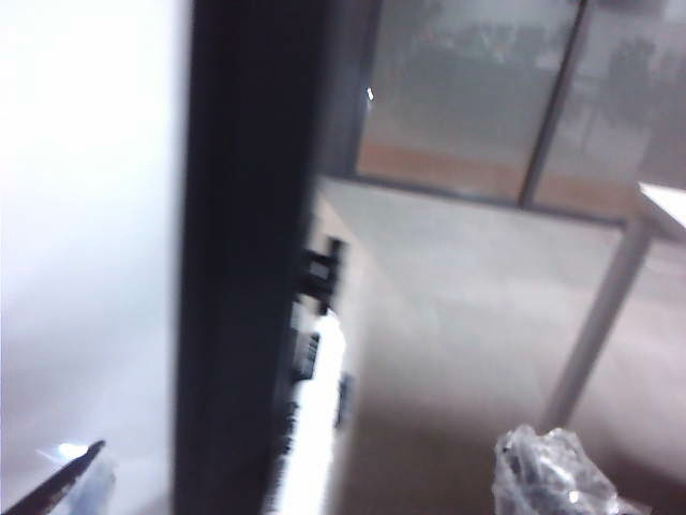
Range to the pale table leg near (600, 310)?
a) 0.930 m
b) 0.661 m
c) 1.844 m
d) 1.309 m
a) 0.930 m
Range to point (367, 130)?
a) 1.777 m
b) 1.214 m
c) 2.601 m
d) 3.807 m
c) 2.601 m
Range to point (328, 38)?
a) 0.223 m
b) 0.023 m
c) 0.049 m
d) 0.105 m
d) 0.105 m
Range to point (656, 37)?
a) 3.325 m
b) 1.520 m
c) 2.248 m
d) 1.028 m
c) 2.248 m
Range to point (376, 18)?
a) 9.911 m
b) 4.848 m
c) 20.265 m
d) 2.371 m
d) 2.371 m
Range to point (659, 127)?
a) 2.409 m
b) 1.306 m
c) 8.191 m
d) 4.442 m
a) 2.409 m
